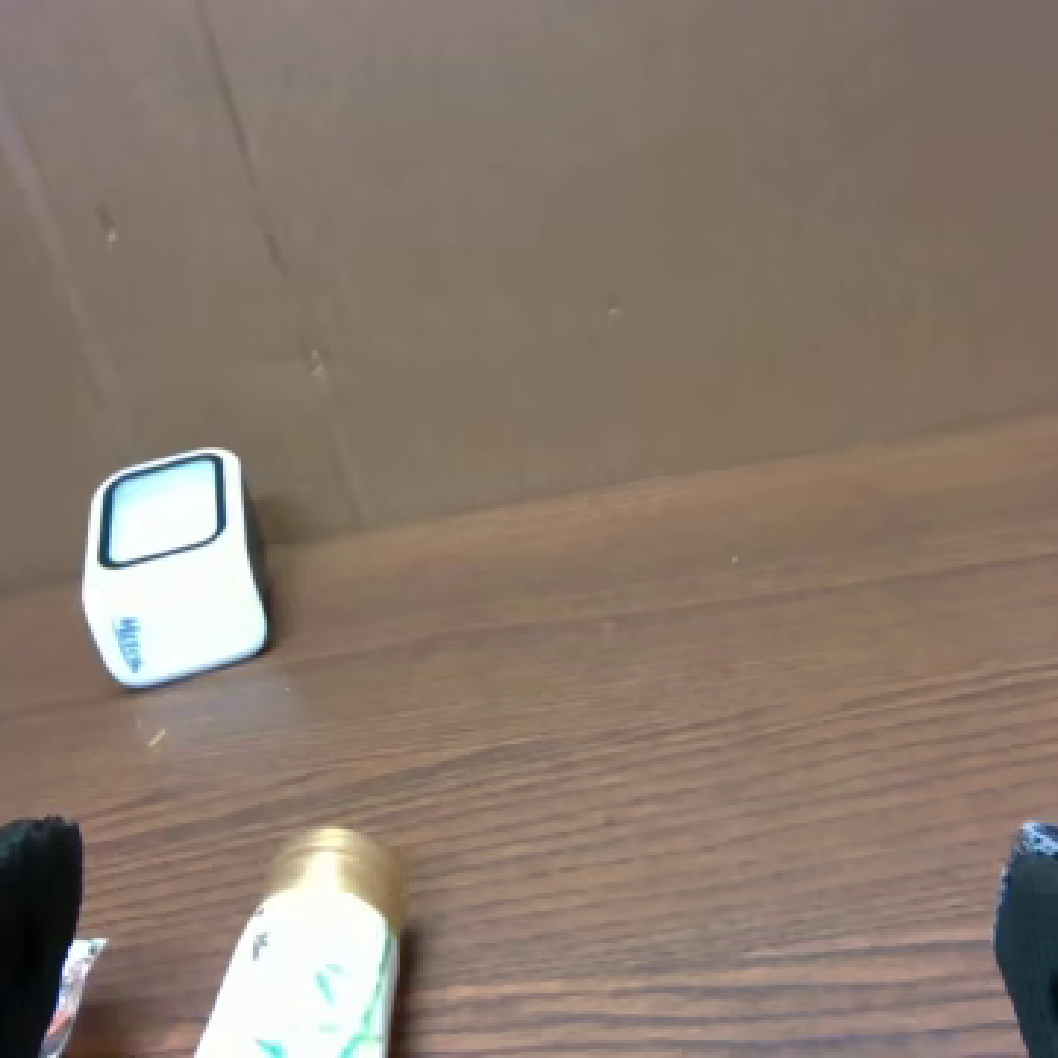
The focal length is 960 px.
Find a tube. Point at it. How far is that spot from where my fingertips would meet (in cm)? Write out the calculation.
Where the fingertips would meet: pixel (530, 875), depth ≈ 9.5 cm
Tube: pixel (301, 1003), depth ≈ 26.2 cm
Forward = object depth − fingertip depth = 26.2 − 9.5 = 16.7 cm
Right of the fingertips ≈ -6.4 cm
Down from the fingertips ≈ 9.7 cm
Straight-line distance = √(forward² + right² + down²) = √(16.7² + (-6.4)² + 9.7²) = 20.3 cm
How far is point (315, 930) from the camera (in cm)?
28.4
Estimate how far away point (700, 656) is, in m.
0.45
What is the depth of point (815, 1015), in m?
0.28
